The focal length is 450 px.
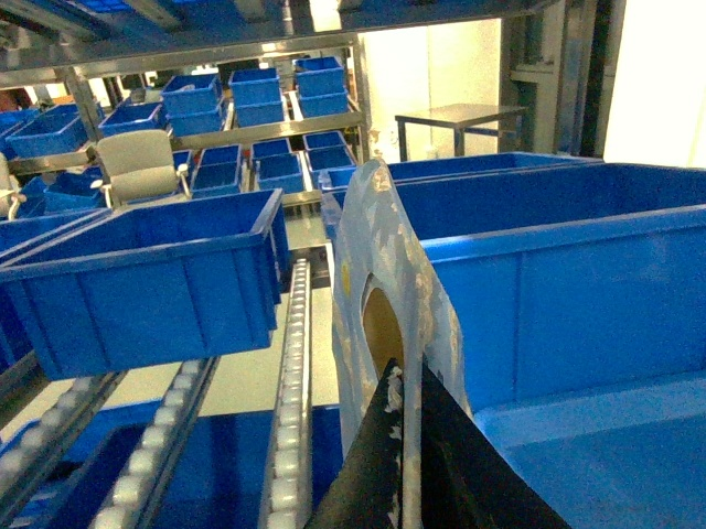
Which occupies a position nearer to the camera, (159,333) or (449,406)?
(449,406)

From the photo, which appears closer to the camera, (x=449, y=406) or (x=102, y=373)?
(x=449, y=406)

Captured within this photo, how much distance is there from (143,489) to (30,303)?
11.97 inches

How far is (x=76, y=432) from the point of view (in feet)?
1.795

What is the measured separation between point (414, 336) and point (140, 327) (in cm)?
58.8

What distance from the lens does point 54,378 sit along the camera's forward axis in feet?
1.955

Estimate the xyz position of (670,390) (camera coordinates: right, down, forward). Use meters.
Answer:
(0.272, 0.105, 0.388)

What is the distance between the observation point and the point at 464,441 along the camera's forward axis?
2.76 inches

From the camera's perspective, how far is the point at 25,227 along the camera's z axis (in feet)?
3.104

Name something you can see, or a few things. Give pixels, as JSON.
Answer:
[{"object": "dark table", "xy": [458, 116]}]

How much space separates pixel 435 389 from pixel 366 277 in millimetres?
53

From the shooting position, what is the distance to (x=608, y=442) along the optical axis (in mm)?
366

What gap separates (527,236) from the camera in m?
0.331

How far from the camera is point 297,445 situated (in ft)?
1.412

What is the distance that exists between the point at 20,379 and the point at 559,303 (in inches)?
26.35

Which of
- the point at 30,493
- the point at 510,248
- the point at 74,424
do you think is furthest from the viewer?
the point at 74,424

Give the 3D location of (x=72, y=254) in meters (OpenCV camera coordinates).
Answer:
(-0.457, -0.029, 0.692)

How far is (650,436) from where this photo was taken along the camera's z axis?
36.6 cm
